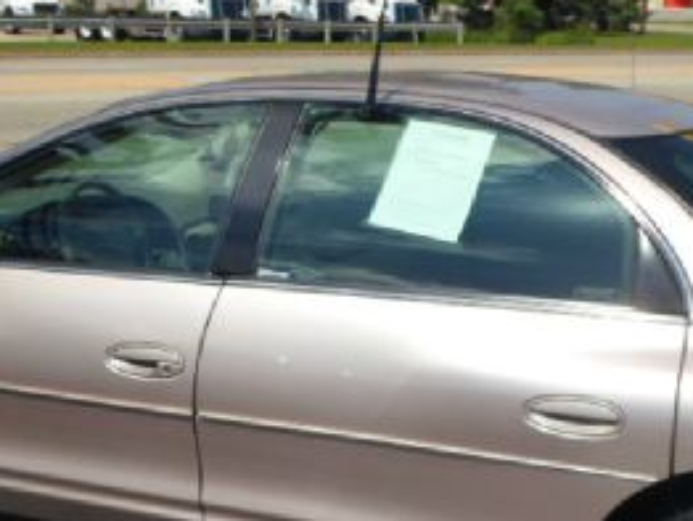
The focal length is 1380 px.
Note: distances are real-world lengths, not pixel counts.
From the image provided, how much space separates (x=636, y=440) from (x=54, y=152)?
1871 mm

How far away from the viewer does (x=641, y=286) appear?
297 cm

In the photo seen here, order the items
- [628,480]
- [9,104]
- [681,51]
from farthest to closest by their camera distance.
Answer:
[681,51] > [9,104] > [628,480]

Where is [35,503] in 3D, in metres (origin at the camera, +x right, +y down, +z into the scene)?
(-0.82, 0.64, 3.67)

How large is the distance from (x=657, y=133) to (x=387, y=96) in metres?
0.69

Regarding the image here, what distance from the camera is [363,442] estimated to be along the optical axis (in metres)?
3.15

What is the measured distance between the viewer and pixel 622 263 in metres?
3.04

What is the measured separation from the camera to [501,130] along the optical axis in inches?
132

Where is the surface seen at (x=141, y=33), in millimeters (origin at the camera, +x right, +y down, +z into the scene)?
(-5452, -6049, 37767)

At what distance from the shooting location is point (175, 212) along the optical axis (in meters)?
3.67

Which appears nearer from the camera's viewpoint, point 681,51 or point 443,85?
point 443,85

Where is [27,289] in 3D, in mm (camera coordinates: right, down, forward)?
(-830, 78, 3660)

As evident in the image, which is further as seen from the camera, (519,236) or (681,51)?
(681,51)

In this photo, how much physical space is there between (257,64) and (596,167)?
82.1ft

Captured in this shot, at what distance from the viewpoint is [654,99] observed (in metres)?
3.86

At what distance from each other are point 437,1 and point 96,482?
4940cm

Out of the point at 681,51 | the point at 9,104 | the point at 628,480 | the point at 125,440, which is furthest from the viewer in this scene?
the point at 681,51

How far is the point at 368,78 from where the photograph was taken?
3643mm

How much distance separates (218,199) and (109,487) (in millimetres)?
786

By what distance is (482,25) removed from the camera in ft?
172

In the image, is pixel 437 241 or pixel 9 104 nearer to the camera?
pixel 437 241

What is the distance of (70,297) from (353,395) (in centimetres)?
87

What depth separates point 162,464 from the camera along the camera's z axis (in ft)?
11.3
